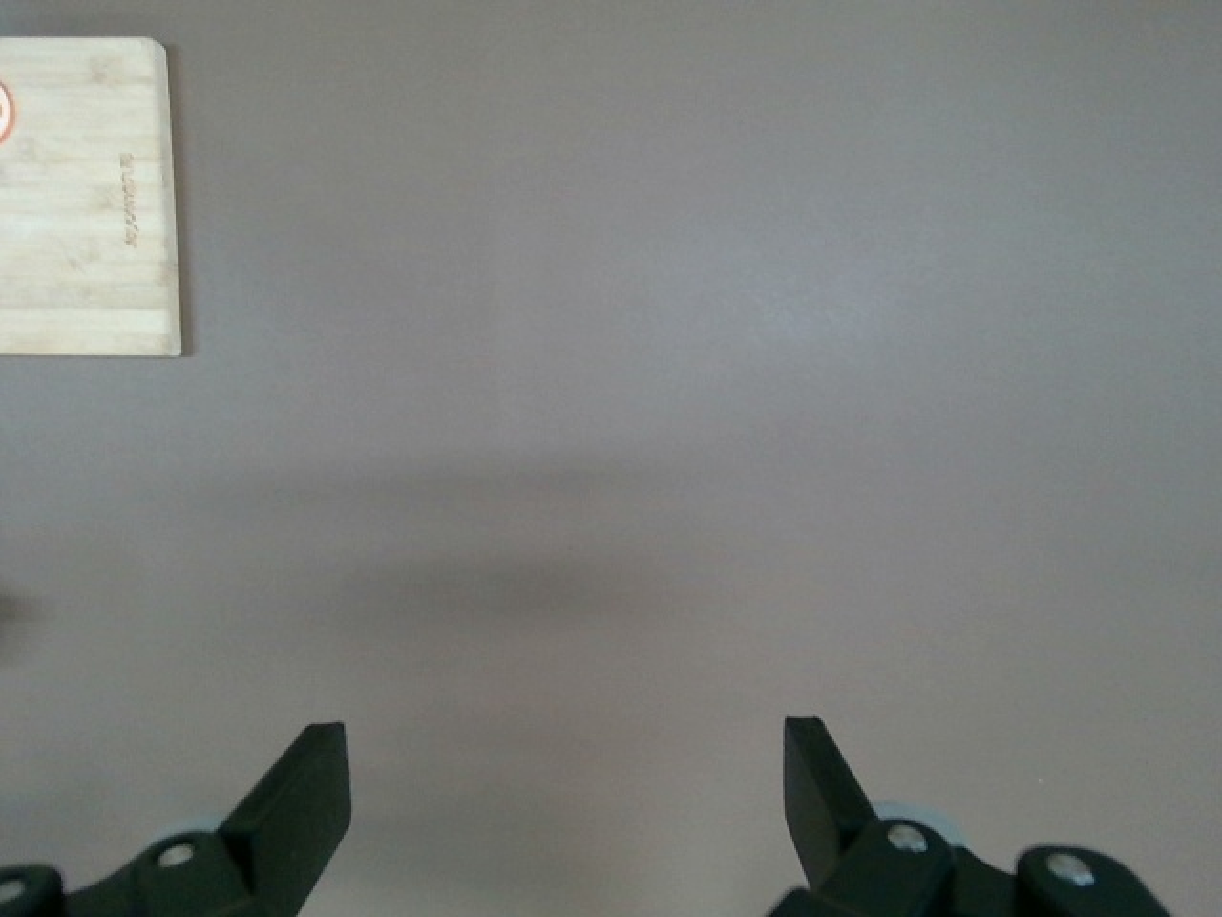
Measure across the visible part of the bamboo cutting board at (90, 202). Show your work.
Actual size: about 24.1 cm
Edges: (90, 39), (90, 354)
Size in pixels = 354 - 39 = 315 px
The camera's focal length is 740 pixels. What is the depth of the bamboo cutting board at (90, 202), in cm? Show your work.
Distance = focal length * actual size / size in pixels = 740 * 24.1 / 315 = 56.6 cm
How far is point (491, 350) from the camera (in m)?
0.58
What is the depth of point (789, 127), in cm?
54.8
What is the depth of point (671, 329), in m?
0.57
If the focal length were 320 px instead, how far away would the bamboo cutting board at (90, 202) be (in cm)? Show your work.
Distance = focal length * actual size / size in pixels = 320 * 24.1 / 315 = 24.5 cm
